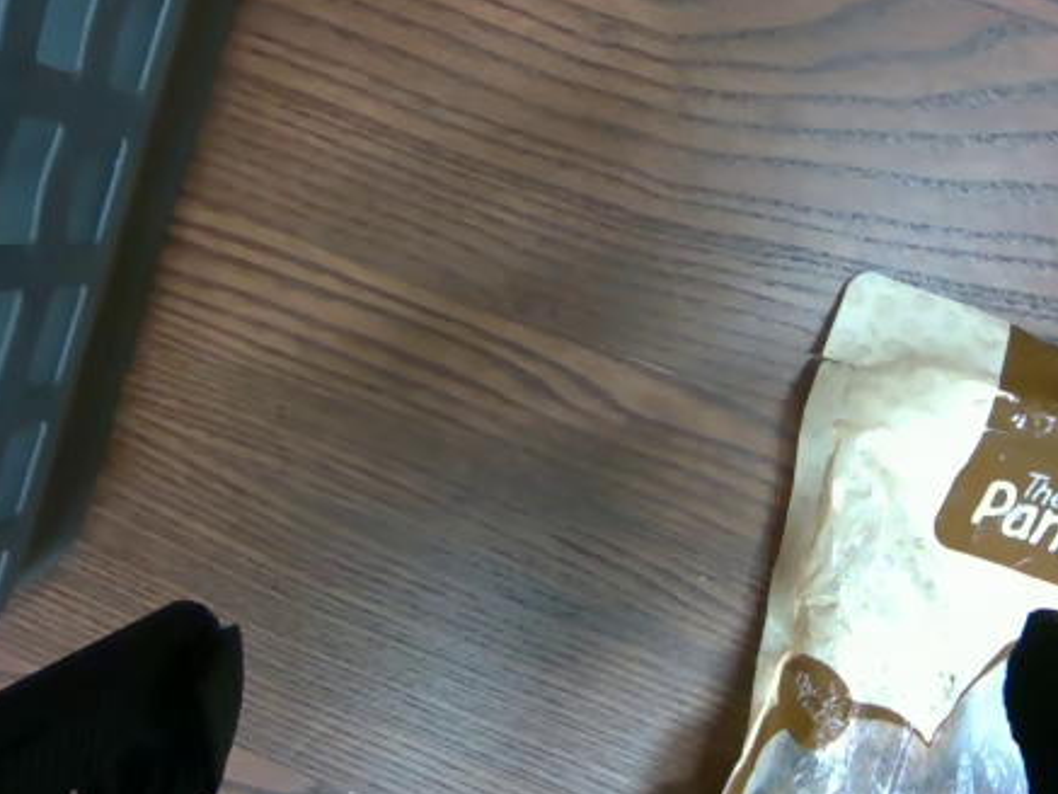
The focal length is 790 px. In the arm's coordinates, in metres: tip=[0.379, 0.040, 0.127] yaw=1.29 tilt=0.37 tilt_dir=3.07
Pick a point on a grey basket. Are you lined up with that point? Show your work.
Grey basket: pixel (6, 35)
Going straight down, the gripper lands at: (639, 441)
Error right in the image ≈ -0.113 m
Error up in the image ≈ 0.089 m
Image right, in the arm's axes = (cos(yaw), sin(yaw)) = (cos(1.29), sin(1.29)) = (0.277, 0.961)
Image up, in the arm's axes = (-sin(yaw), cos(yaw)) = (-0.961, 0.277)
Move = error right · image right + error up · image up = -0.113 · (0.277, 0.961) + 0.089 · (-0.961, 0.277) = (-0.117, -0.084) m
Target = tip + move = (0.379, 0.040) + (-0.117, -0.084) = (0.262, -0.044) m
Length of the move = √((-0.117)² + (-0.084)²) = 0.144 m
Lined up (within 0.02 m)? 0.144 ≥ 0.02, so no
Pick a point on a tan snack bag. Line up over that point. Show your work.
Tan snack bag: pixel (1027, 480)
Going straight down, the gripper lands at: (639, 441)
Error right in the image ≈ 0.102 m
Error up in the image ≈ -0.004 m
Image right, in the arm's axes = (cos(yaw), sin(yaw)) = (cos(1.29), sin(1.29)) = (0.277, 0.961)
Image up, in the arm's axes = (-sin(yaw), cos(yaw)) = (-0.961, 0.277)
Move = error right · image right + error up · image up = 0.102 · (0.277, 0.961) + (-0.004) · (-0.961, 0.277) = (0.032, 0.097) m
Target = tip + move = (0.379, 0.040) + (0.032, 0.097) = (0.411, 0.137) m
Length of the move = √(0.032² + 0.097²) = 0.102 m
Lined up already (within 0.02 m)? 0.102 ≥ 0.02, so no
